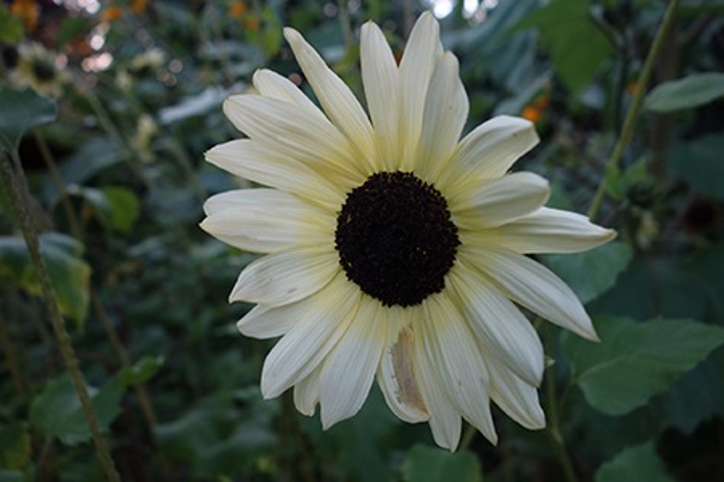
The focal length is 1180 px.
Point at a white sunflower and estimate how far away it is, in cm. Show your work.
Pixel: (394, 241)
Endpoints: (285, 29), (494, 441)
Apparent span = sqrt((494 - 285)^2 + (441 - 29)^2) = 462 px
True span ≈ 14.1 cm
Depth = focal length * true span / apparent span = 1180 * 14.1 / 462 = 36.0 cm
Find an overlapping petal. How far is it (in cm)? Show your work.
Pixel: (382, 93)
Endpoints: (370, 23), (394, 169)
Apparent span = sqrt((394 - 370)^2 + (169 - 23)^2) = 148 px
True span ≈ 4.4 cm
Depth = focal length * true span / apparent span = 1180 * 4.4 / 148 = 35.1 cm
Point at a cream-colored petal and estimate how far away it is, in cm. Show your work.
Pixel: (417, 82)
Endpoints: (404, 169), (427, 12)
Apparent span = sqrt((427 - 404)^2 + (169 - 12)^2) = 159 px
True span ≈ 4.7 cm
Depth = focal length * true span / apparent span = 1180 * 4.7 / 159 = 34.9 cm
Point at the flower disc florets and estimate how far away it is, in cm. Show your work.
Pixel: (396, 238)
Endpoints: (382, 172), (411, 304)
Apparent span = sqrt((411 - 382)^2 + (304 - 172)^2) = 135 px
True span ≈ 4.2 cm
Depth = focal length * true span / apparent span = 1180 * 4.2 / 135 = 36.7 cm
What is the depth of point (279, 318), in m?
0.367
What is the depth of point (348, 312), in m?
0.373
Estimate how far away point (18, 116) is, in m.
0.400
